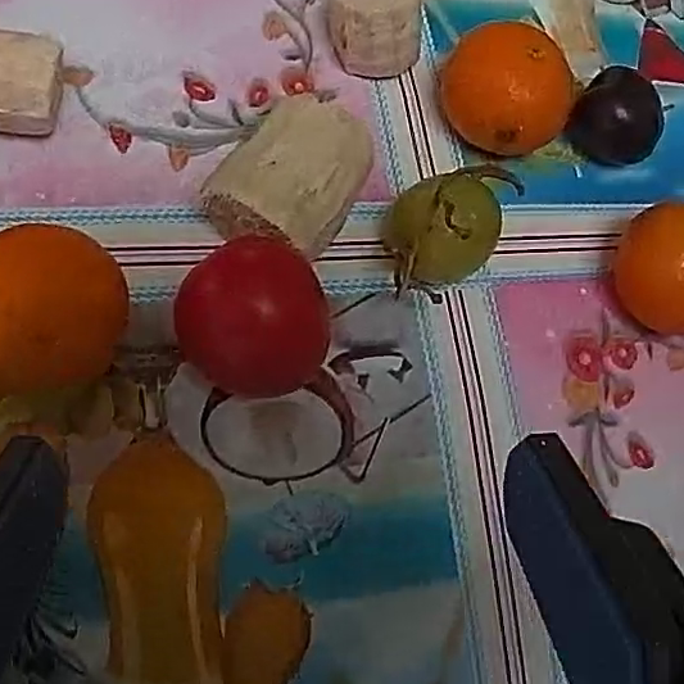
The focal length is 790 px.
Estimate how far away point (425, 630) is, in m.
0.156
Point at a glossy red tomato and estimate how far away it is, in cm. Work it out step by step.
Position in the image: (247, 309)
Endpoints: (207, 258), (302, 385)
Apparent size = √((302 − 207)² + (385 − 258)²) = 159 px
Physical size ≈ 3.2 cm
Distance = focal length × physical size / apparent size = 790 × 3.2 / 159 = 15.9 cm
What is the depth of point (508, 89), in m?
0.191
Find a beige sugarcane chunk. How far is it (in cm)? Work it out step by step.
Position in the image: (290, 182)
Endpoints: (240, 142), (346, 215)
Apparent size = √((346 − 240)² + (215 − 142)²) = 129 px
Physical size ≈ 2.8 cm
Distance = focal length × physical size / apparent size = 790 × 2.8 / 129 = 17.1 cm
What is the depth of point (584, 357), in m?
0.192
